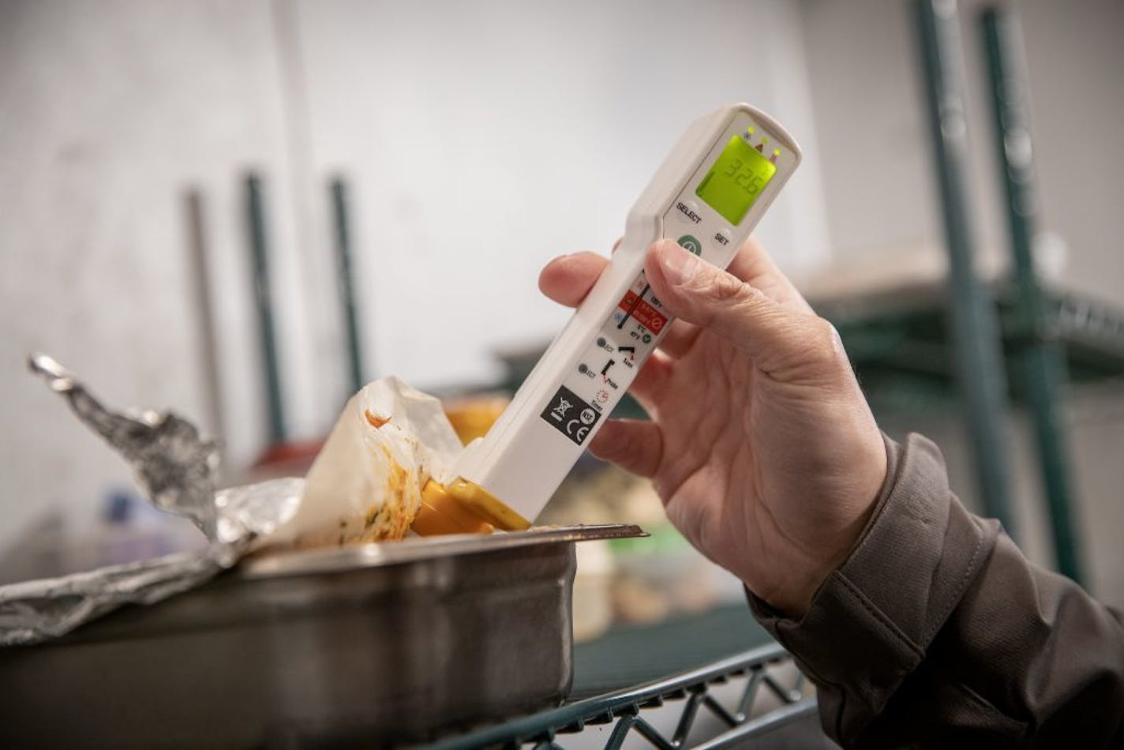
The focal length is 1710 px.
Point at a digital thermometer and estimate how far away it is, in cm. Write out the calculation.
Position in the image: (625, 304)
Opposite edges: (487, 503), (766, 114)
Span in pixels = sqrt((766 - 487)^2 + (503 - 114)^2) = 479 px
Actual span: about 17.0 cm
Depth = focal length * actual span / span in pixels = 1710 * 17.0 / 479 = 60.7 cm
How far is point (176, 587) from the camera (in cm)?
46.2
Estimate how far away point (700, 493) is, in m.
0.715
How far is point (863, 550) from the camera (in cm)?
64.5
